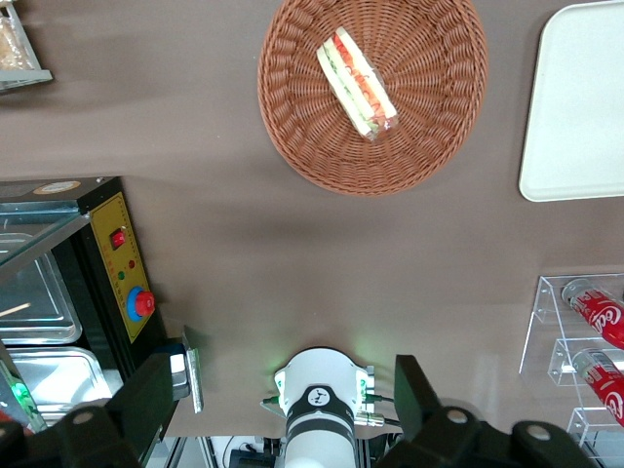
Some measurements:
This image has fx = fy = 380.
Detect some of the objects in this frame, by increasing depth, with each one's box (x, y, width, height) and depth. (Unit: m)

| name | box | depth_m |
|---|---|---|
| wrapped sandwich | [317, 27, 81, 113] | 0.451 |
| brown wicker basket | [258, 0, 230, 196] | 0.507 |
| white tray | [520, 0, 104, 202] | 0.559 |
| red soda bottle | [562, 279, 62, 70] | 0.595 |
| red soda bottle | [572, 349, 52, 78] | 0.615 |
| clear acrylic rack | [520, 274, 104, 194] | 0.714 |

